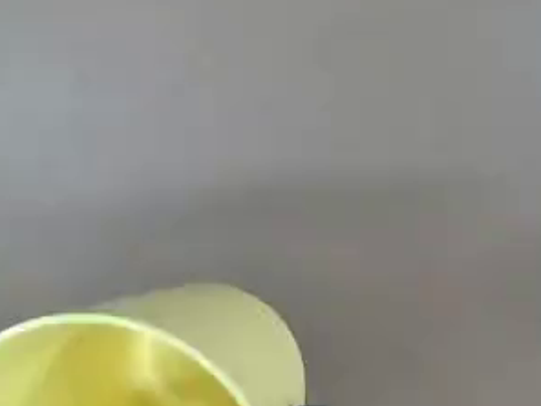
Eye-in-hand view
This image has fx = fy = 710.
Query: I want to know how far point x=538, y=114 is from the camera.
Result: 34.3 cm.
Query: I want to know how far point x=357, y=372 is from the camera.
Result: 39.1 cm.
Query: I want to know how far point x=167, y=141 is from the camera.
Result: 40.8 cm.
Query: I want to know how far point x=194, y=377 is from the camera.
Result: 22.0 cm.
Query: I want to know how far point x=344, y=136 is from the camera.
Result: 37.5 cm.
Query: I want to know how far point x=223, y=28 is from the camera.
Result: 38.8 cm.
